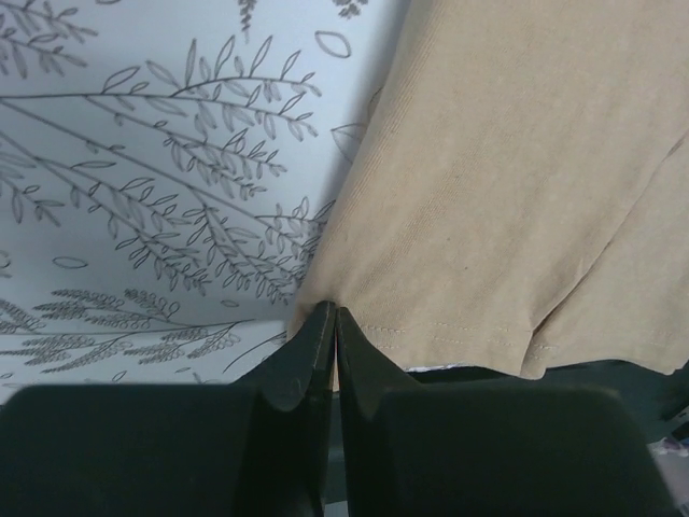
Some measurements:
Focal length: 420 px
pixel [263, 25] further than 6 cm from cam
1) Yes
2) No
1
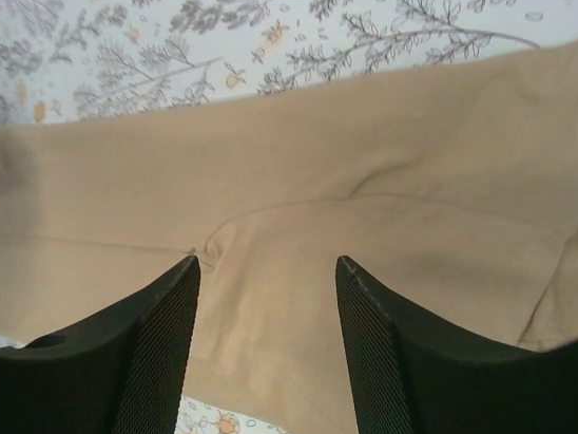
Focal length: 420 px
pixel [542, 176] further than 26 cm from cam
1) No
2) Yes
1
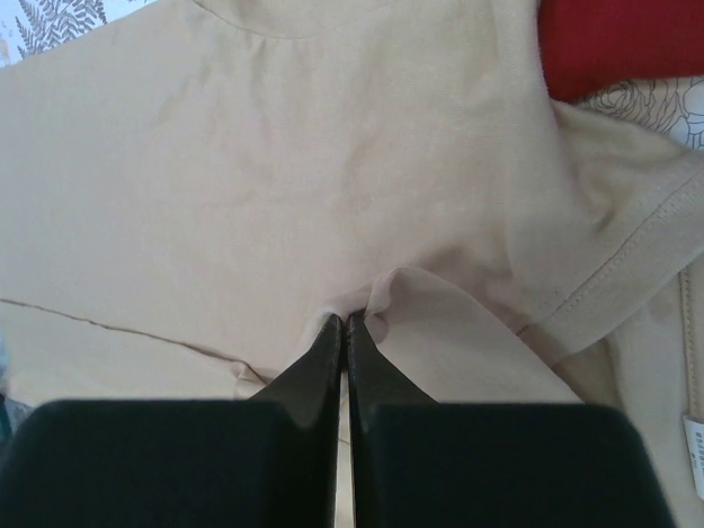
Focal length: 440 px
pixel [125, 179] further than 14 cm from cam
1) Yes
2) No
1
